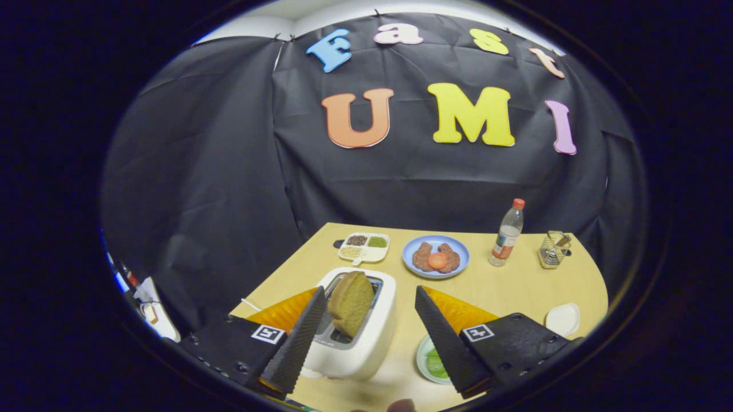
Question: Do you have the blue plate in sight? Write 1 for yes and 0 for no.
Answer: 1

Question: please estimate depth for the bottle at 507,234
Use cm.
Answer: 40.4 centimetres

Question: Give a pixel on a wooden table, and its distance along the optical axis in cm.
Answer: 515,286, 34.7 centimetres

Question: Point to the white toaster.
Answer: 375,337

